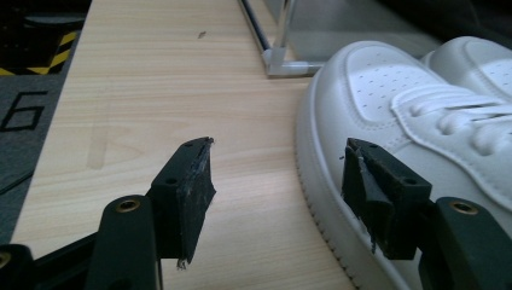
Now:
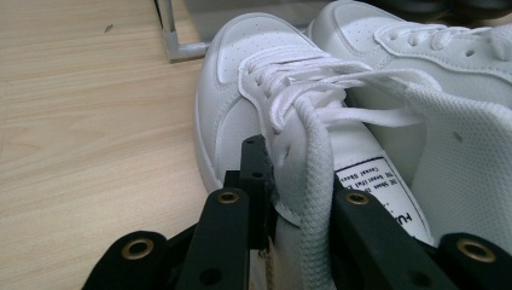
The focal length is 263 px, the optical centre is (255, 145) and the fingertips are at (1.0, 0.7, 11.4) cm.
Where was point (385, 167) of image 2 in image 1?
out of view
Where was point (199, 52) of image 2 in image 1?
[300, 71]
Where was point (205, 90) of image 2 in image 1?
[340, 125]
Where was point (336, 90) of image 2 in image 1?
out of view
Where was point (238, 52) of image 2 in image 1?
[374, 86]
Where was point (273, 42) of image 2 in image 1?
[413, 78]
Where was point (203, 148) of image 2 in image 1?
[331, 183]
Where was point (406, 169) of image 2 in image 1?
out of view
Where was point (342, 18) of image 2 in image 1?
[477, 57]
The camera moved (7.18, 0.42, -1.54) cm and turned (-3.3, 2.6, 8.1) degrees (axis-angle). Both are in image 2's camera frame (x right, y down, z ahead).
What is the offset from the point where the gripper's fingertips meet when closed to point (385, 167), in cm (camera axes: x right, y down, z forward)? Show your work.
In image 1: out of view, so can't triangulate
Estimated depth ~ 11.4 cm
Right of the camera = (x - centre x) * depth / focal length = (385 - 255) * 11.4 / 263 = 5.6 cm
Down from the camera = (y - centre y) * depth / focal length = (167 - 145) * 11.4 / 263 = 1.0 cm
Offset = (right, down, depth) - fingertips = (5.6, 1.0, 11.4) - (1.0, 0.7, 11.4) = (4.6, 0.3, 0.0) cm
Between the fingers? maybe
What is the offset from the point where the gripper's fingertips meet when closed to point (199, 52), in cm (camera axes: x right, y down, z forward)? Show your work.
In image 1: (300, 71)
Lens distortion: small
Without the rotation = (300, 71) rotated by (3.3, -2.6, -8.1) degrees = (277, 50)
Disparity in x = 277 - 199 = 78 px
Pixels from centre = 277 - 255 = 22 px
Depth = (focal length * move right - pixels from centre * move ahead) / disparity = (263 * 7.18 - 22 * (-1.54)) / 78 = (1888.34 - (-33.88)) / 78 = 1922.22 / 78 = 24.6 cm
Right of the camera = (x - centre x) * depth / focal length = (199 - 255) * 24.6 / 263 = -5.2 cm
Down from the camera = (y - centre y) * depth / focal length = (52 - 145) * 24.6 / 263 = -8.7 cm
Offset = (right, down, depth) - fingertips = (-5.2, -8.7, 24.6) - (1.0, 0.7, 11.4) = (-6.2, -9.4, 13.2) cm
Between the fingers? no
